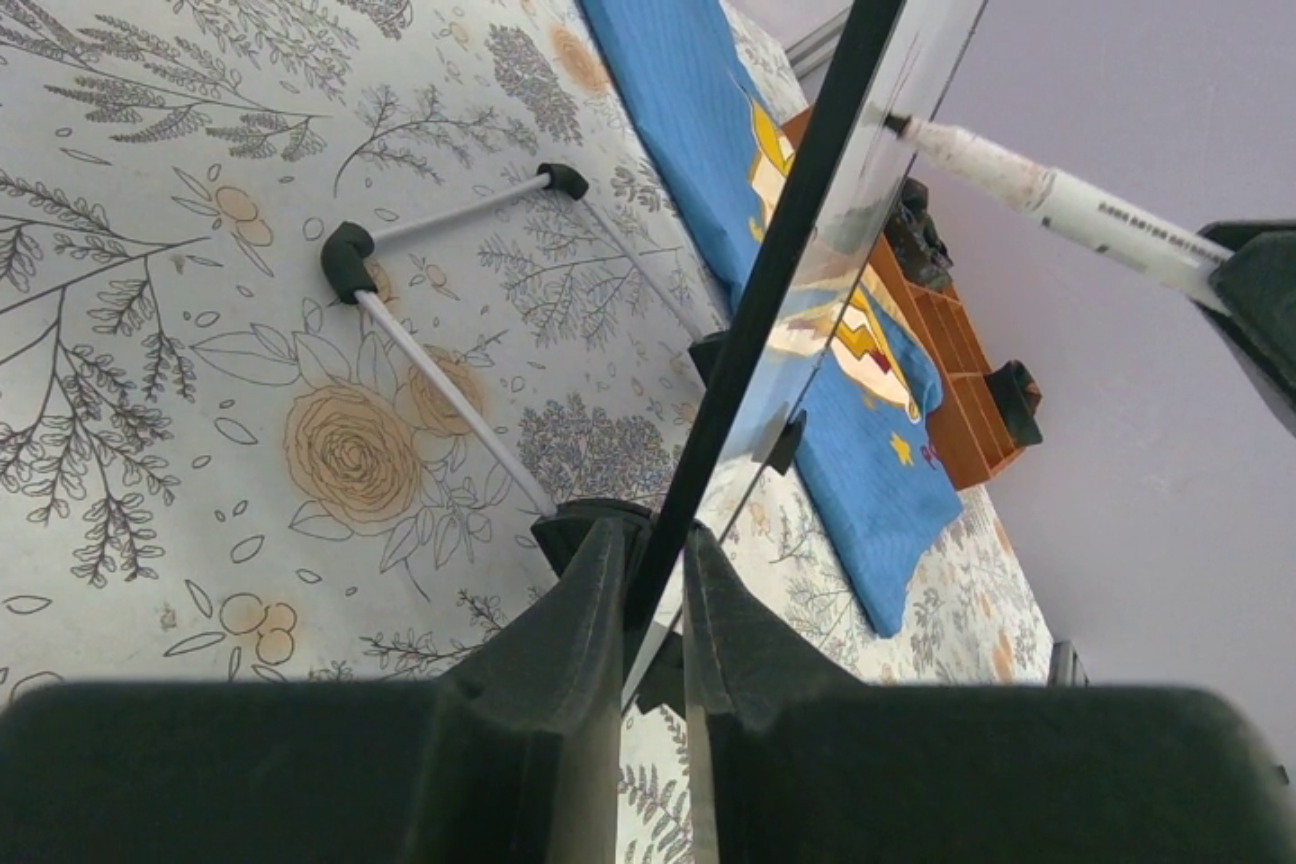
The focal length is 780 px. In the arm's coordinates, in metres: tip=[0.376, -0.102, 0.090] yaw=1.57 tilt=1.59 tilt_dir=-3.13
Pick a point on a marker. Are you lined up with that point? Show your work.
Marker: at (1039, 189)
Where the gripper would land if it went straight down: (404, 656)
Gap right in the image ≈ 0.009 m
Gap up in the image ≈ 0.046 m
Image right, in the arm's axes = (cos(yaw), sin(yaw)) = (cos(1.57), sin(1.57)) = (0.001, 1.000)
Image up, in the arm's axes = (-sin(yaw), cos(yaw)) = (-1.000, 0.001)
Move = gap right · image right + gap up · image up = 0.009 · (0.001, 1.000) + 0.046 · (-1.000, 0.001) = (-0.046, 0.009) m
Target = tip + move = (0.376, -0.102) + (-0.046, 0.009) = (0.330, -0.093) m
Length of the move = √((-0.046)² + 0.009²) = 0.047 m
Lined up (within 0.02 m)? 0.047 ≥ 0.02, so no
